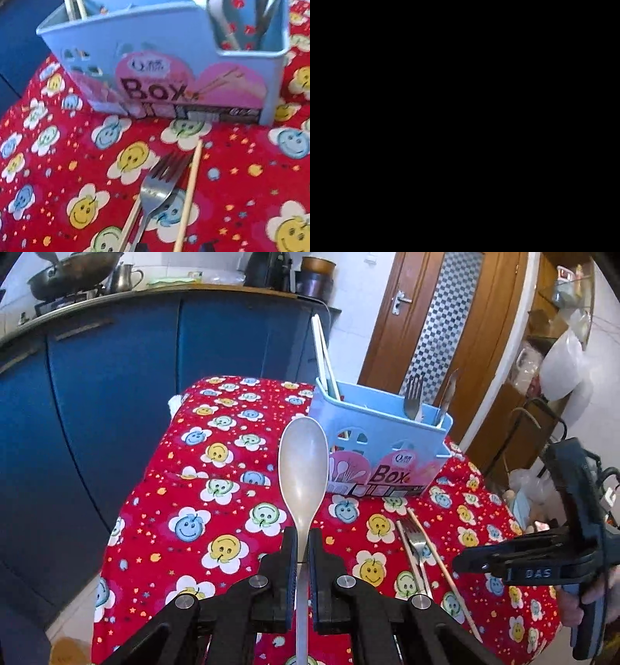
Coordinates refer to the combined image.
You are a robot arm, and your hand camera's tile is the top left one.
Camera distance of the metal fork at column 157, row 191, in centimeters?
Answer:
15.9
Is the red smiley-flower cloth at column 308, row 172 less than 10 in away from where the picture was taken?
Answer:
Yes.
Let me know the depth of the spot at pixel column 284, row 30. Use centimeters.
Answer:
14.3
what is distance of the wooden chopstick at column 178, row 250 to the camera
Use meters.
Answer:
0.135
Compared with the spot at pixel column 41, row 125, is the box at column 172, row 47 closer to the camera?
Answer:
Yes.
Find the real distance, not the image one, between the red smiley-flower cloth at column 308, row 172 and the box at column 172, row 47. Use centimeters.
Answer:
12.6
